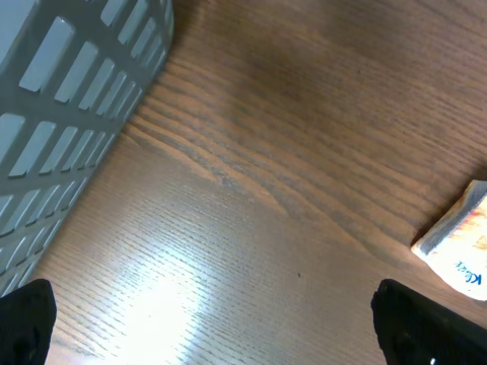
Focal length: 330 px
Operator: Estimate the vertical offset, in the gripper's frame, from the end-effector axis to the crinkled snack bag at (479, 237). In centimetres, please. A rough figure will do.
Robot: down: 7 centimetres
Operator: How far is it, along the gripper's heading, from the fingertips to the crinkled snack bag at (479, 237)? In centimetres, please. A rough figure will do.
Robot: 12 centimetres
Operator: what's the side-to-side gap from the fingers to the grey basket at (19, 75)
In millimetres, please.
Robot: left: 67 millimetres
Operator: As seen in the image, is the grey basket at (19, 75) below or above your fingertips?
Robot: above
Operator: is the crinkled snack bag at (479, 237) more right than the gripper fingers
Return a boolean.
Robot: true
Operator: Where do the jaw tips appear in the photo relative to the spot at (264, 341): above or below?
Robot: above
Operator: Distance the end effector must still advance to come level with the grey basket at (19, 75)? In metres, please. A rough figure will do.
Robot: 0.05 metres
